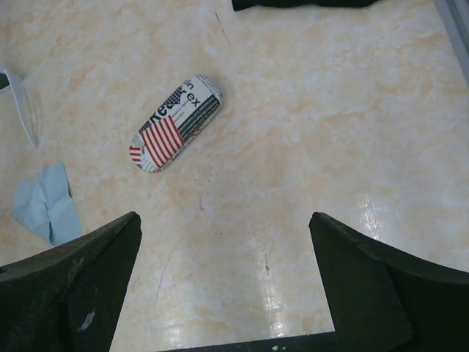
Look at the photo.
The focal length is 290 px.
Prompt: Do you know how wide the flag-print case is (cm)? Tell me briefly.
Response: Close to 6.3 centimeters.

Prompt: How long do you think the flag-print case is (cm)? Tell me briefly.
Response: 15.6 centimeters.

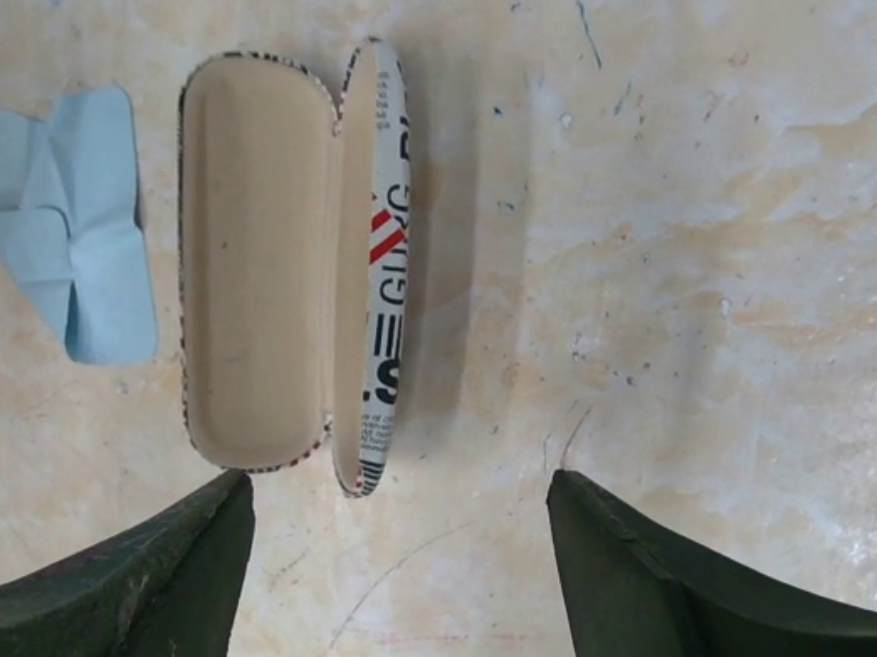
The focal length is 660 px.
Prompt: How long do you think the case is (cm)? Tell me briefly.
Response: 16.0 centimeters.

